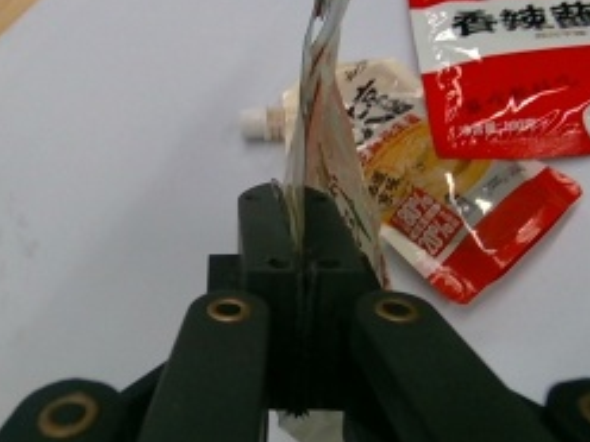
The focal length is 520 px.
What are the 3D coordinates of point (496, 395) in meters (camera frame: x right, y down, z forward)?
(0.021, 0.019, 0.059)

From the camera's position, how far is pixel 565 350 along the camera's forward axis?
251 millimetres

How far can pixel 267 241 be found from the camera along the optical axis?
0.091 metres

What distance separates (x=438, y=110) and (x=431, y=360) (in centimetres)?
25.4

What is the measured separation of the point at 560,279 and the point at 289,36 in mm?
220

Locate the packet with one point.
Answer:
[327,136]

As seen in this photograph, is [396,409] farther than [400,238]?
No

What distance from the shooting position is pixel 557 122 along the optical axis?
28.5 cm

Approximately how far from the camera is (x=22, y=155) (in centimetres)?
34.0

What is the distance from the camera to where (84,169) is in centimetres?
32.8

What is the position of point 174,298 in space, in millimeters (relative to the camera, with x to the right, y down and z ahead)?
(-67, 43, 283)

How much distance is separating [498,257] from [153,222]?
0.187 m

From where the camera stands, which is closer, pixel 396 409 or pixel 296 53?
pixel 396 409

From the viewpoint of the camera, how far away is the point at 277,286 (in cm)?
8.2

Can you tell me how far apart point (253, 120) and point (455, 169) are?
0.385 ft

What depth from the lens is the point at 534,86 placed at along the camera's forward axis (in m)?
0.290

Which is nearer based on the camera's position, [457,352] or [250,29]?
[457,352]

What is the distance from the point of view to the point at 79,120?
0.346 m
